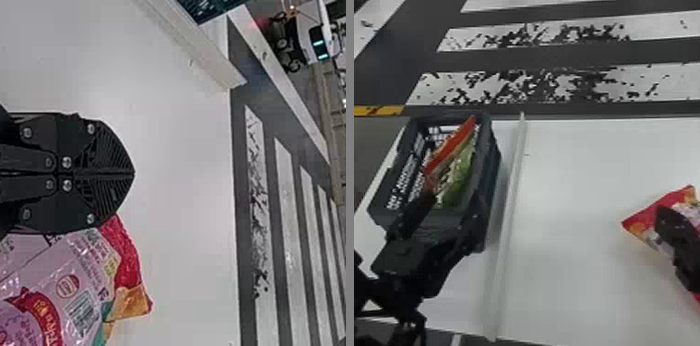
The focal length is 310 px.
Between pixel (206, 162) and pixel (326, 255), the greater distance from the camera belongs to pixel (326, 255).
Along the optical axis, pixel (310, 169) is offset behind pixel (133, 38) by 4.08 meters.
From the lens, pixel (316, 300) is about 3.40 meters away.
